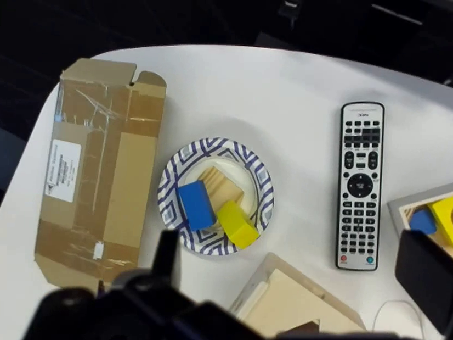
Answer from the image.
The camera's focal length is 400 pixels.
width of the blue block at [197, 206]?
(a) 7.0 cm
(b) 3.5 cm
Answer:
(b)
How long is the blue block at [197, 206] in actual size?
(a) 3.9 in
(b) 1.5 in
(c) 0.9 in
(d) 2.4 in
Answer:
(d)
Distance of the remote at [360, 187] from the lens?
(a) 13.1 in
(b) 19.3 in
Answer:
(b)
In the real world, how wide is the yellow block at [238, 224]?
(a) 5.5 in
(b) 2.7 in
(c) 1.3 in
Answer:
(c)
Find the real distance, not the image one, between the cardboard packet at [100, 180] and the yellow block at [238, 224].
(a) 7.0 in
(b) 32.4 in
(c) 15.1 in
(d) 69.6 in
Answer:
(a)
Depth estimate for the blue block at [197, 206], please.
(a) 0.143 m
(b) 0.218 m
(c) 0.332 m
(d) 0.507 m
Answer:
(d)
